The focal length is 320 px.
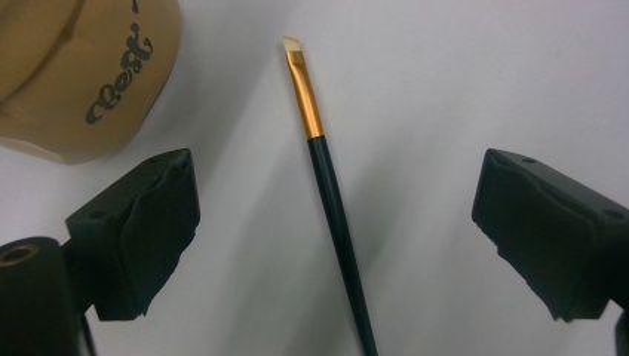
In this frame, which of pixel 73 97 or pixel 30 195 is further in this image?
pixel 30 195

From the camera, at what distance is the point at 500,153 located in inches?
3.46

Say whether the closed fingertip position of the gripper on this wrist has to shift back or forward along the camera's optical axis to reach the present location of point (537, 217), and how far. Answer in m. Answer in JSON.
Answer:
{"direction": "back", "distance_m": 0.035}

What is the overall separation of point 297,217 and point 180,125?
0.062 metres

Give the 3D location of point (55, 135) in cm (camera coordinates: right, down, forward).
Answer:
(-7.7, -1.3, 9.4)

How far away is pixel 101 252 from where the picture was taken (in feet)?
0.200

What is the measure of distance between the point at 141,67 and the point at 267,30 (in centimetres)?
5.2

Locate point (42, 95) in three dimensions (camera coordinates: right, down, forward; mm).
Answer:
(-68, -21, 80)

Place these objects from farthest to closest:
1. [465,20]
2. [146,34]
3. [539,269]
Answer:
[465,20], [146,34], [539,269]

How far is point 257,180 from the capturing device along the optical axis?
0.135m

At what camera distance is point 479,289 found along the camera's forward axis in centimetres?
13.7

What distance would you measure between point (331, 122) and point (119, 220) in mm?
91

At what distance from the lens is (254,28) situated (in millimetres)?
132

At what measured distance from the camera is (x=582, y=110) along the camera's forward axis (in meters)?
0.135

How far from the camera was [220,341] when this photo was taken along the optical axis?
0.450 feet

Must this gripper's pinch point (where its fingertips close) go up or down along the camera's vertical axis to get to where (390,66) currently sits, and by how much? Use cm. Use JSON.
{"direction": "up", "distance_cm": 4.2}

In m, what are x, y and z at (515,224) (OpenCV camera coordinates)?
(0.050, 0.012, 0.079)

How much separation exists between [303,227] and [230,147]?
0.148ft

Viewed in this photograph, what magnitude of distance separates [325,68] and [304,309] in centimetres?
10.2

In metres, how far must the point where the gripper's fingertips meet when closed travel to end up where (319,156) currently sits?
0.022

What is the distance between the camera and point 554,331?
138 mm

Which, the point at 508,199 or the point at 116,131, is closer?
the point at 508,199

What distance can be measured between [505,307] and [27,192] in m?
0.208

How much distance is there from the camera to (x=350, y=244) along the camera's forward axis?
135mm

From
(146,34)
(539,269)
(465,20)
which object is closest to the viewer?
(539,269)

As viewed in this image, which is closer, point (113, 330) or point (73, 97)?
point (73, 97)

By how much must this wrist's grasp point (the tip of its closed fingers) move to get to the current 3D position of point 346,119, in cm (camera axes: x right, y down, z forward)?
(0.9, -2.0, 2.7)
